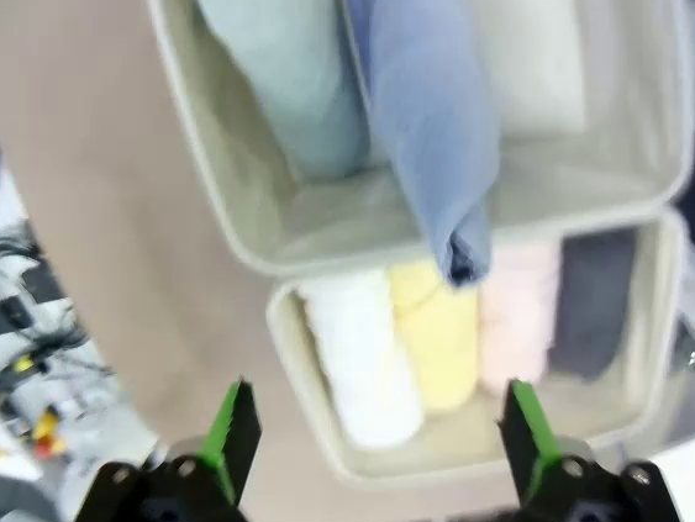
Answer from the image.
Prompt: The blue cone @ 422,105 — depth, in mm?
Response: Estimated at 205 millimeters.

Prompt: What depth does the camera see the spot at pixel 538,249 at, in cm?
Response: Estimated at 30.7 centimeters.

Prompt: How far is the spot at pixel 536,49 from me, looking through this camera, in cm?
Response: Around 30.6 centimeters.

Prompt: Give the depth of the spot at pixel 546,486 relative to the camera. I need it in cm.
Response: Around 8.2 centimeters.

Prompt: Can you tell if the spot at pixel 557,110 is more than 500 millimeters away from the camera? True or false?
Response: false

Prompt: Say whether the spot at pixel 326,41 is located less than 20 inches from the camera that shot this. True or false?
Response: true

